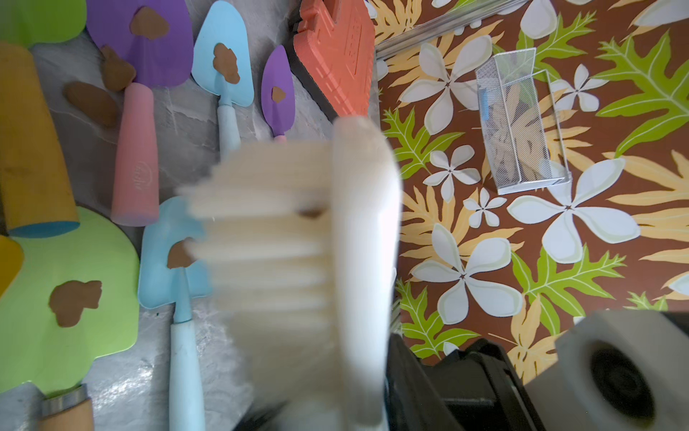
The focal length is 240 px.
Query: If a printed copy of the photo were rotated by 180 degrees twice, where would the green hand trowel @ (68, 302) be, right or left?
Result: left
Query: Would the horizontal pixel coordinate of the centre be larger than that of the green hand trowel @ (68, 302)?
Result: yes
